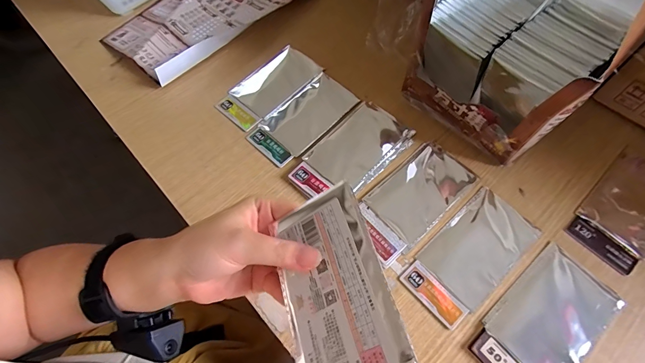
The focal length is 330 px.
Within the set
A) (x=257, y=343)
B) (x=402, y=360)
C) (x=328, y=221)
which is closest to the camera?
(x=402, y=360)

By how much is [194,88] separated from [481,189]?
0.396m

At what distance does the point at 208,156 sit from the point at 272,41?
205 millimetres

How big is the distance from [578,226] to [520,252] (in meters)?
0.071

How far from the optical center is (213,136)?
1.395 ft

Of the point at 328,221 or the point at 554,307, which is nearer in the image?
the point at 328,221

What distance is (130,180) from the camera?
5.621 feet

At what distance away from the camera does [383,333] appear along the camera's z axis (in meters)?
0.175

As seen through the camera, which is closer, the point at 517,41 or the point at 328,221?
the point at 328,221

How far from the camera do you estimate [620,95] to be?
38.7cm

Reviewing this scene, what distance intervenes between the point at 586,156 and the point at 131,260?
486 mm

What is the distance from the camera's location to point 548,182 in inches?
14.61

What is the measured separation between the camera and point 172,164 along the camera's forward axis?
0.412 meters

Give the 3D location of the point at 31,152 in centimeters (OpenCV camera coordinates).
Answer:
(-133.8, -13.3, 151.0)

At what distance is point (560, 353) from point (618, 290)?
0.300 ft

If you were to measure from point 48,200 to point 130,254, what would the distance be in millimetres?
1802

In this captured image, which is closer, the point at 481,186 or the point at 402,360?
the point at 402,360

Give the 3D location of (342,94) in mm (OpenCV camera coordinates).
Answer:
(26, -114, 432)

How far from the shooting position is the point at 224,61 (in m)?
0.478

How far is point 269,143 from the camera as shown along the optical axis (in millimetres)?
410

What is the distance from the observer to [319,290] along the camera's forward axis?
0.672ft

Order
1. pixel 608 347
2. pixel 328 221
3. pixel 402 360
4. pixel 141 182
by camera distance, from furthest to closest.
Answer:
pixel 141 182 → pixel 608 347 → pixel 328 221 → pixel 402 360

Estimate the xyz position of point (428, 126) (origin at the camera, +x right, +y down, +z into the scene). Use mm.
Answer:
(133, -69, 411)
